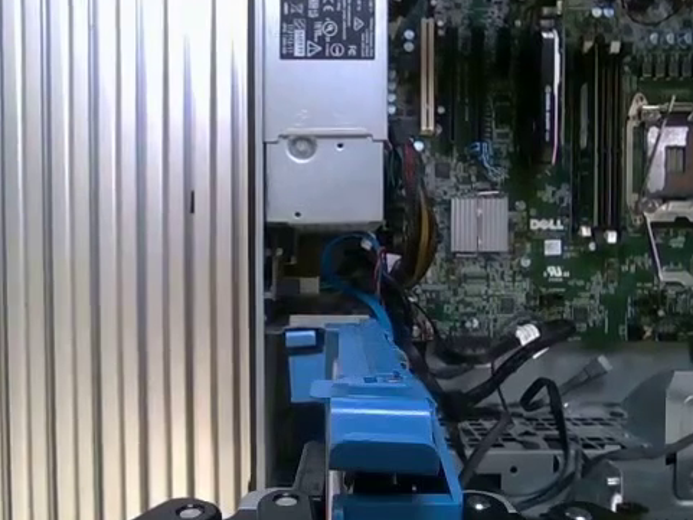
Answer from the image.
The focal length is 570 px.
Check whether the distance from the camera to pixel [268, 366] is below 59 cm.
Yes
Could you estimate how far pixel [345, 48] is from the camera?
30 cm
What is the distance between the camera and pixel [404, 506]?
10 cm
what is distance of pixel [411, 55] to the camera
44 cm
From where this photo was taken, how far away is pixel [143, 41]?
47 cm
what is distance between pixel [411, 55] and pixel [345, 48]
15 cm
